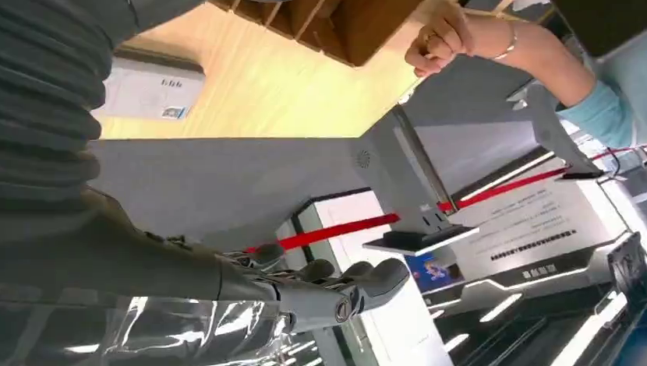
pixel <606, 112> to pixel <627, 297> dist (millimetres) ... 4117
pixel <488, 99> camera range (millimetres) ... 2852
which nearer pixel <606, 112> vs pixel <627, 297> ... pixel <606, 112>
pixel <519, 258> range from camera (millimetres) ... 6073
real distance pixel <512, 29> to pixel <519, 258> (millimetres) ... 6618
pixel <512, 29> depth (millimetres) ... 549
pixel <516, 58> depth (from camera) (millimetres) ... 590
